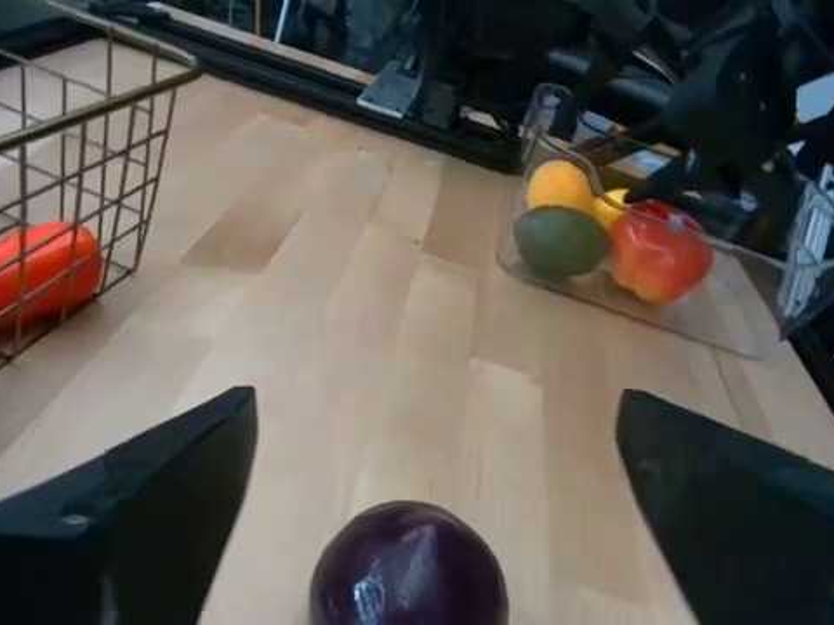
Measured from the camera, the purple fruit at (409,565) is 187 millimeters away.
The alignment correction needed for the purple fruit at (409,565) in the gripper's frame is 3 millimeters left and 85 millimeters down.
